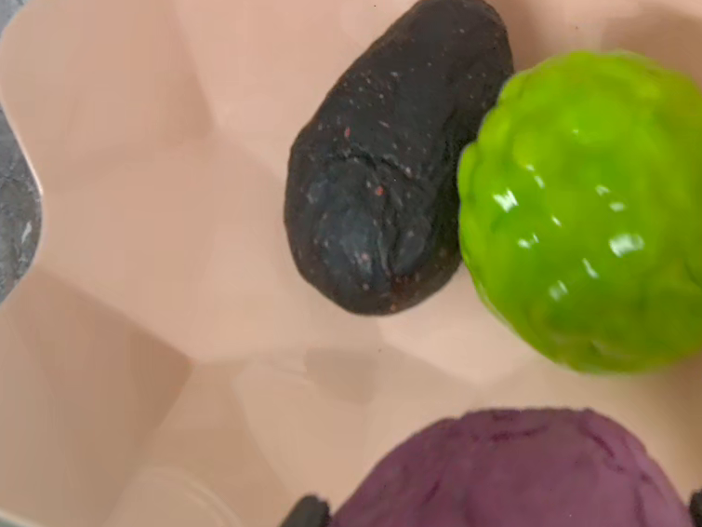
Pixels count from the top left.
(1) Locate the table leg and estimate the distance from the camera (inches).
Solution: No table leg in this image
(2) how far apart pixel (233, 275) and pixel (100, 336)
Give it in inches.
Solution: Approximately 1.4in
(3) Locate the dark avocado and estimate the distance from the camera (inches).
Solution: (394, 168), 6.4in
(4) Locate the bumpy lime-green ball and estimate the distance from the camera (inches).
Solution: (605, 214), 4.8in
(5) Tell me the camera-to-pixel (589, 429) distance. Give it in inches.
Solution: Approximately 3.2in
